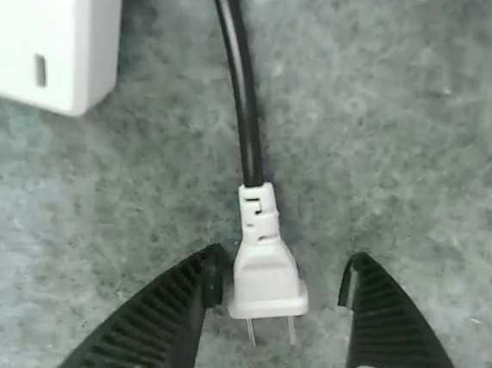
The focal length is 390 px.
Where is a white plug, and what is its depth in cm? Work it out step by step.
Position in the image: (269, 288)
Edges: (268, 182), (268, 317)
Size in pixels = 317 − 182 = 135 px
Actual size ≈ 4.0 cm
Depth = focal length × actual size / size in pixels = 390 × 4.0 / 135 = 11.6 cm
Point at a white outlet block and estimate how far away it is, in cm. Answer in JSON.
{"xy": [46, 44], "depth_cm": 7.5}
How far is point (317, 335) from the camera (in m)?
0.13
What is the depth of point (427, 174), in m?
0.11
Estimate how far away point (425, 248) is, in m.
0.12
